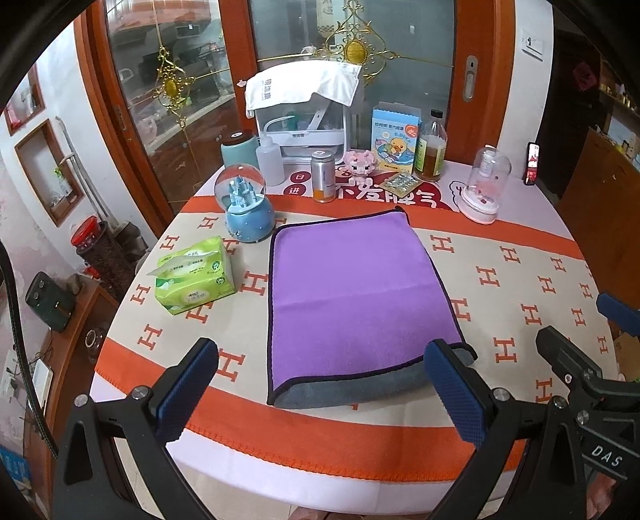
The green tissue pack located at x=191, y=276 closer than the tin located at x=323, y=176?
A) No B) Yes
B)

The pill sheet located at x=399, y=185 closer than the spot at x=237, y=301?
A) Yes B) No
B)

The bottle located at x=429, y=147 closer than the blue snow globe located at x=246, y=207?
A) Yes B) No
B)

